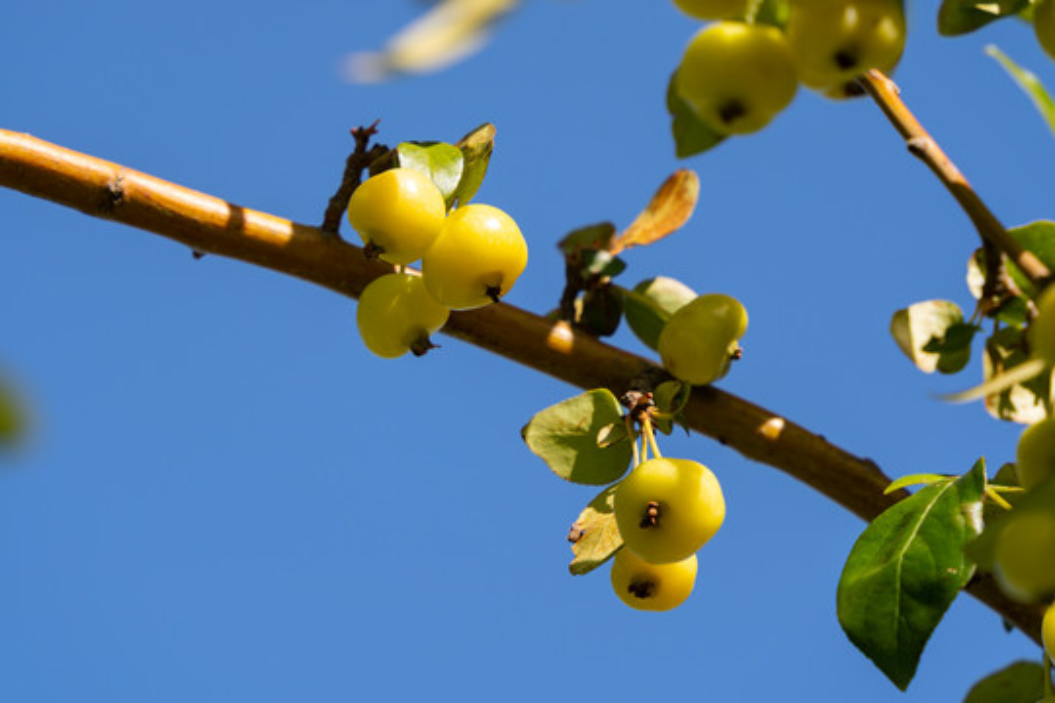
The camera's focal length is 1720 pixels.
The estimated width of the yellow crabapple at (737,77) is 0.019 meters.
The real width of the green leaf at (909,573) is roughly 0.020 meters.
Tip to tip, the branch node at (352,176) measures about 0.026 meters.
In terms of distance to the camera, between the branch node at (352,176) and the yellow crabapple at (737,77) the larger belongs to the branch node.
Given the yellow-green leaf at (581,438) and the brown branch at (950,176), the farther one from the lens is the yellow-green leaf.
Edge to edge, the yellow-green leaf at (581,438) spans 0.019 meters.
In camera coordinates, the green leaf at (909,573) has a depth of 0.309 meters.
